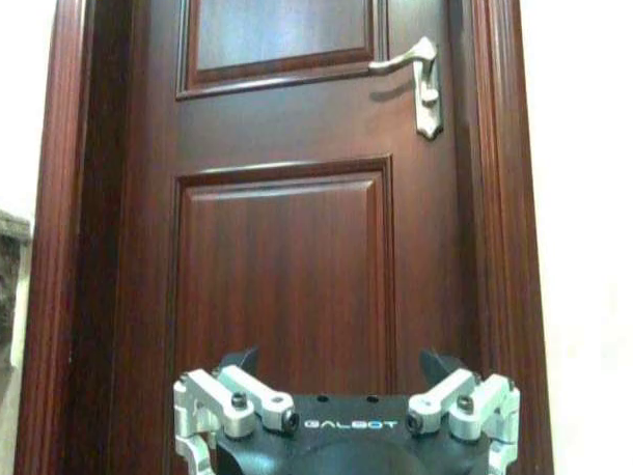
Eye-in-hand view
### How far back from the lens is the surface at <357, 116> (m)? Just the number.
0.666

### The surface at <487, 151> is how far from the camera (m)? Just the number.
0.509

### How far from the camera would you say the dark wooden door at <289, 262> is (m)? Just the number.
0.667

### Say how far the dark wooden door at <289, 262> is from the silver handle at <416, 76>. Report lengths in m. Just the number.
0.362

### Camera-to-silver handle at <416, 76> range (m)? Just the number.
0.639

